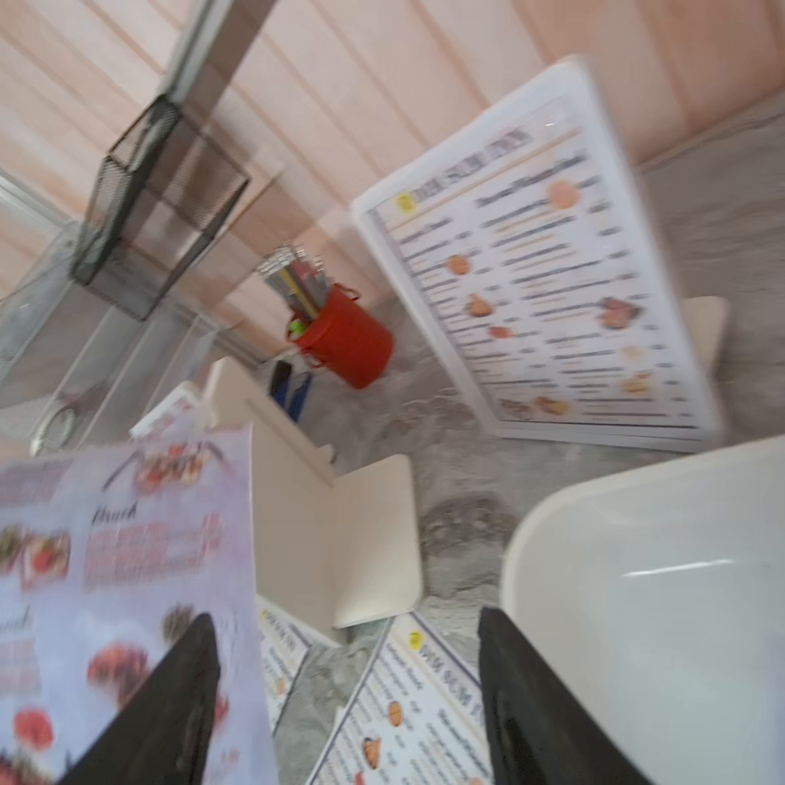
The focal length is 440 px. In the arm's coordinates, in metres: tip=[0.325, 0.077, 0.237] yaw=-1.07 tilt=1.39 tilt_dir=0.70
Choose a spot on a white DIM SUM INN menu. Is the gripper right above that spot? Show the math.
White DIM SUM INN menu: at (505, 230)
Going straight down, the gripper lands: below the picture
Gap right in the picture ≈ 0.056 m
Gap up in the picture ≈ 0.209 m
Picture right, in the arm's axes = (cos(yaw), sin(yaw)) = (cos(-1.07), sin(-1.07)) = (0.480, -0.877)
Picture up, in the arm's axes = (-sin(yaw), cos(yaw)) = (0.877, 0.480)
Move = gap right × picture right + gap up × picture up = 0.056 × (0.480, -0.877) + 0.209 × (0.877, 0.480) = (0.210, 0.051) m
New position = tip + move = (0.325, 0.077) + (0.210, 0.051) = (0.535, 0.128) m
Distance to move = √(0.210² + 0.051²) = 0.216 m
Lined up (within 0.02 m)? 0.216 ≥ 0.02, so no
